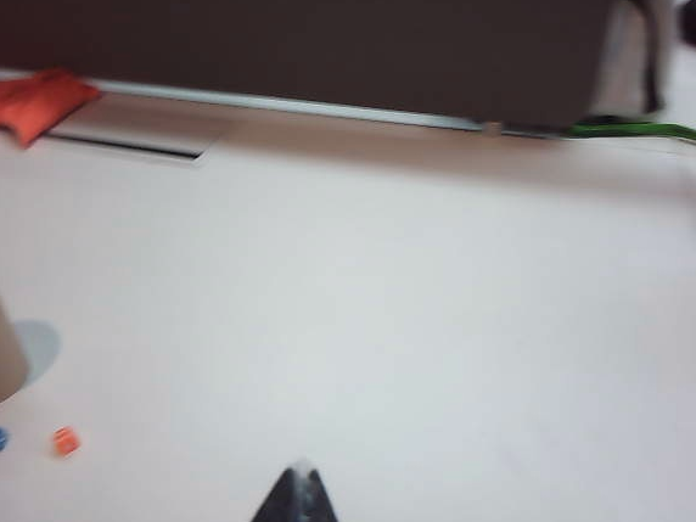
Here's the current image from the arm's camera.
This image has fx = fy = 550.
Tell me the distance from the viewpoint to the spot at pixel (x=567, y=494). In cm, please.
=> 33.3 centimetres.
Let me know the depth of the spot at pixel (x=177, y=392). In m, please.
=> 0.399 metres.
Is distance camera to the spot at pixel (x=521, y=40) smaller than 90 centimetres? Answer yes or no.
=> Yes.
